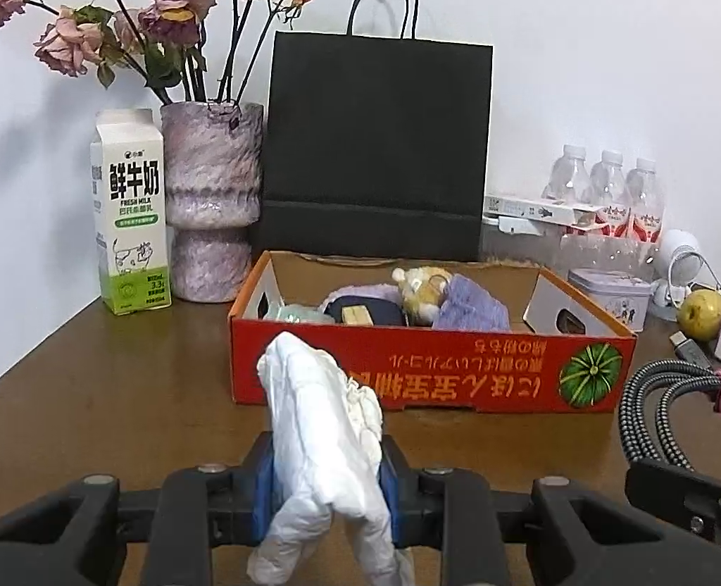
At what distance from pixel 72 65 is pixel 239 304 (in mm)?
303

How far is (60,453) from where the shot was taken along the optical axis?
30.0 cm

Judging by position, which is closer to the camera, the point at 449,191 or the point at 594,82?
the point at 449,191

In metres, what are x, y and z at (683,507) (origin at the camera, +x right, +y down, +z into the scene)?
(0.097, 0.062, 0.125)

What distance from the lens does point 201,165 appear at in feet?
1.82

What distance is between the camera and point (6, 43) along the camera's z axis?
60.3 cm

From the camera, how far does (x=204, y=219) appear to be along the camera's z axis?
1.875 feet

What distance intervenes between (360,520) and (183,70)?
1.831ft

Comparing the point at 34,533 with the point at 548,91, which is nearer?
the point at 34,533

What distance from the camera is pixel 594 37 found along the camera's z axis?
64.3 centimetres

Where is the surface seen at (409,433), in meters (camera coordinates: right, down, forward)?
(0.036, 0.100, 0.368)

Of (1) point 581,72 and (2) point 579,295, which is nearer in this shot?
(2) point 579,295

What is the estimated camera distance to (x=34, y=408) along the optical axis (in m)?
0.35

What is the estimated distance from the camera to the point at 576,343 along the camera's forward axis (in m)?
0.39

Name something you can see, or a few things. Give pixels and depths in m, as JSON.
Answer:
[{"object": "black paper bag", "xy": [377, 148], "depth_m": 0.578}, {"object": "crumpled white tissue", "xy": [323, 444], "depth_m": 0.109}, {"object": "brown wooden desk", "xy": [120, 411], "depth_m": 0.363}, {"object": "red cardboard box", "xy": [429, 371], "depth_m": 0.386}]

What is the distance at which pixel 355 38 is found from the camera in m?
0.55

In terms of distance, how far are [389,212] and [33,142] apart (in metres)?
0.54

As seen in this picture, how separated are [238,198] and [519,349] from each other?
360 millimetres
